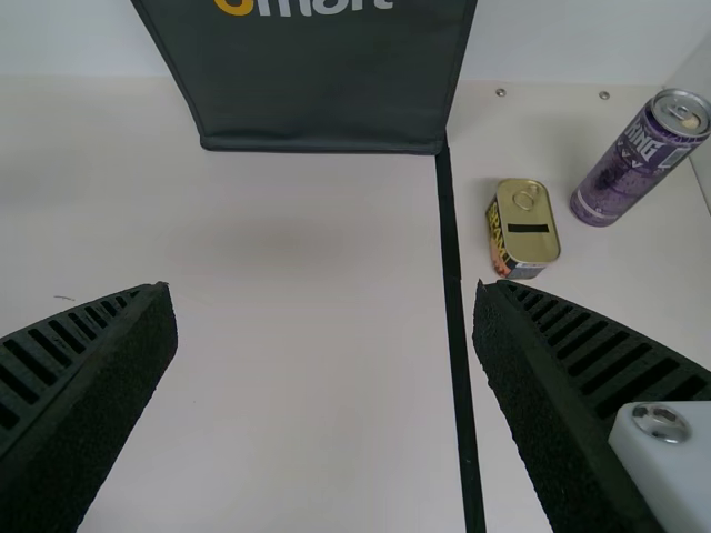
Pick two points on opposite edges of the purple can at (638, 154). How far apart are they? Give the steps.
Physical size ≈ 5.8 cm
Endpoints: (620, 135), (662, 180)
Size in the image = √((662 − 620)² + (180 − 135)²) = 62 px
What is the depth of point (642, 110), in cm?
38.5
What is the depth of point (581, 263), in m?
0.48
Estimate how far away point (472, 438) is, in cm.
40.4
